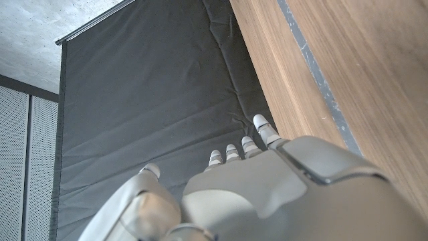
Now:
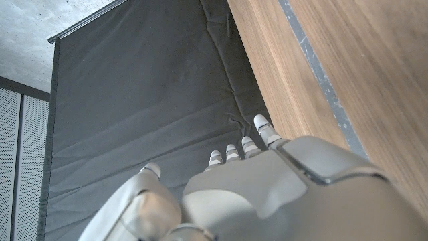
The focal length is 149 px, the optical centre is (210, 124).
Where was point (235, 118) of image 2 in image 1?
[238, 118]
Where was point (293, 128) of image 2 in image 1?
[295, 128]
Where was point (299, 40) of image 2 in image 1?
[301, 46]
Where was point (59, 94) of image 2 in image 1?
[68, 95]
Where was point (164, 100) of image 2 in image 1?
[169, 101]
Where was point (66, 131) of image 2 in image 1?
[75, 131]
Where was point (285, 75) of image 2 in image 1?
[287, 78]
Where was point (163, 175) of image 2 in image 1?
[166, 174]
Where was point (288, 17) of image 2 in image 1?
[290, 24]
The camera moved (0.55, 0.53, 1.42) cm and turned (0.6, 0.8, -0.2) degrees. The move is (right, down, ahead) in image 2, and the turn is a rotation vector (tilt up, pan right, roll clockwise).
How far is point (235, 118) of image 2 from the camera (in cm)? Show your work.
Match in image 1: (238, 118)
Lens distortion: small
With the camera's turn undone = (238, 118) rotated by (-0.6, -0.8, 0.2) degrees = (236, 120)
Shift in y = 120 - 118 = 2 px, too small to triangulate
Depth ≈ 47.5 cm
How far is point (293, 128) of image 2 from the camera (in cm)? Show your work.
Match in image 1: (295, 128)
Lens distortion: small
With the camera's turn undone = (295, 128) rotated by (-0.6, -0.8, 0.2) degrees = (292, 130)
Shift in y = 130 - 128 = 2 px, too small to triangulate
Depth ≈ 31.0 cm
